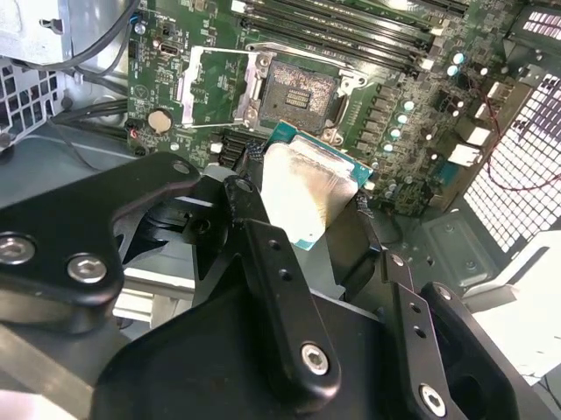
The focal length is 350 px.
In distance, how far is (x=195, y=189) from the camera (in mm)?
105

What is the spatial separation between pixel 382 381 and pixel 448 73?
10.81 inches

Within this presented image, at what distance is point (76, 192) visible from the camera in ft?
0.25

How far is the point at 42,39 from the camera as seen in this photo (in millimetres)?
199

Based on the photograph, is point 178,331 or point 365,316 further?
point 365,316

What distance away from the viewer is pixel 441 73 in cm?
28.3

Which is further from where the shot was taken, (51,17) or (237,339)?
(51,17)

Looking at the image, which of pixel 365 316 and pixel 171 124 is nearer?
pixel 365 316

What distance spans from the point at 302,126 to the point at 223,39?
0.10m

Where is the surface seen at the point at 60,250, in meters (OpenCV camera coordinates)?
(-0.039, 0.008, 0.062)

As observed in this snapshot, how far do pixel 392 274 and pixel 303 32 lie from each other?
224 millimetres

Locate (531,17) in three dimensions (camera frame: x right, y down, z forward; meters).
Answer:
(0.178, -0.135, 0.242)

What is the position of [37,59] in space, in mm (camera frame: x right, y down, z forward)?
(-144, -90, 206)

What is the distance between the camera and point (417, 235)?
318 mm

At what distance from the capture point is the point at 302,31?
0.27 metres

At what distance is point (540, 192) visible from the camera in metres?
0.23

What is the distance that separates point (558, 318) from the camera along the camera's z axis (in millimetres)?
246

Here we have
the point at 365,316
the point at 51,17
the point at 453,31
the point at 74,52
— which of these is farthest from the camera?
the point at 74,52

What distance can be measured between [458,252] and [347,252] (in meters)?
0.19

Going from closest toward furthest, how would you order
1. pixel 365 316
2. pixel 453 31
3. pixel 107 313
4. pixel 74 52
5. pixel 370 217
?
pixel 107 313
pixel 365 316
pixel 370 217
pixel 453 31
pixel 74 52

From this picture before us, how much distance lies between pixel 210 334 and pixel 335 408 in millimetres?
26

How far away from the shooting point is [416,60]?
26.8cm

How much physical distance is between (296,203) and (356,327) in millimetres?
69
